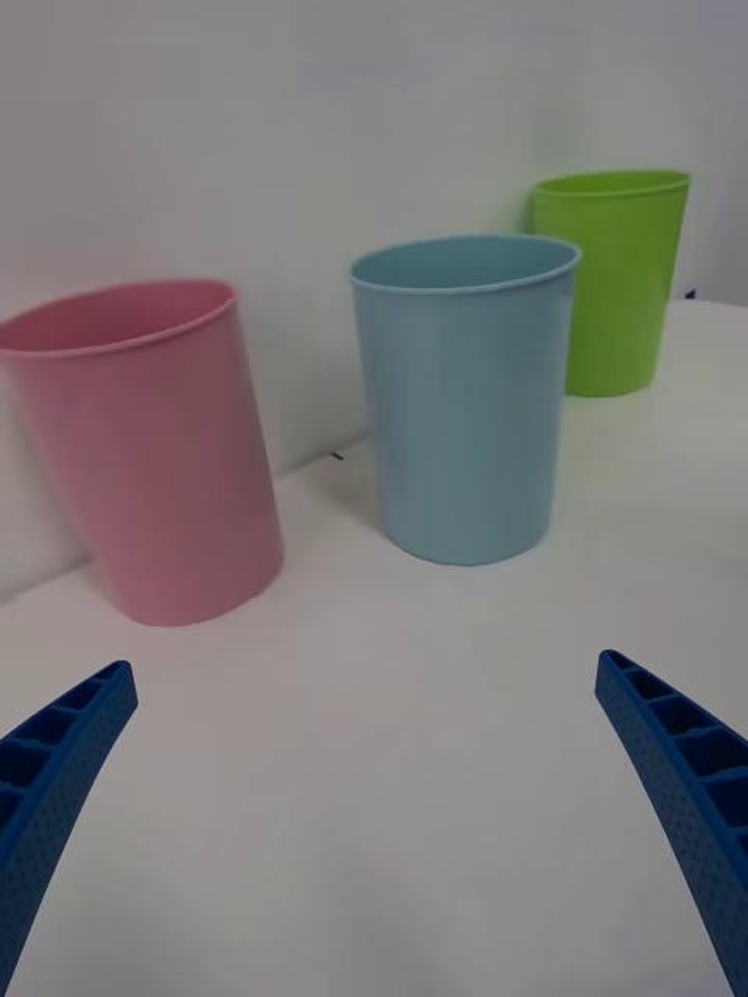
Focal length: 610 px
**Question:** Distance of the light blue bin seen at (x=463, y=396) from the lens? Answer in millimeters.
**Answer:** Somewhere near 415 millimeters.

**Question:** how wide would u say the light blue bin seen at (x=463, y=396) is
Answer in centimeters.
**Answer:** Probably around 15 centimeters.

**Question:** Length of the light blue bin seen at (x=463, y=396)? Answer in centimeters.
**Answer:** 27 centimeters, roughly.

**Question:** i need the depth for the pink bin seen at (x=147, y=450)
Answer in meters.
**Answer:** It's about 0.40 meters away.

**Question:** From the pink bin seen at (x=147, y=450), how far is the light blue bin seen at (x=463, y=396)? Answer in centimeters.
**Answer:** The distance is about 21 centimeters.

